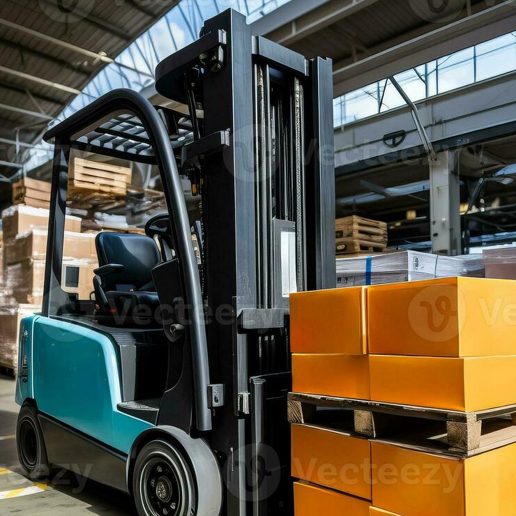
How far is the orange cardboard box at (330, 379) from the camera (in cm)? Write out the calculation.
Endpoints: (291, 377), (369, 377)
Actual size ≈ 35.9 cm
Size in pixels = 369 − 291 = 78 px
Focal length ≈ 530 px
Depth = focal length × actual size / size in pixels = 530 × 35.9 / 78 = 243.9 cm
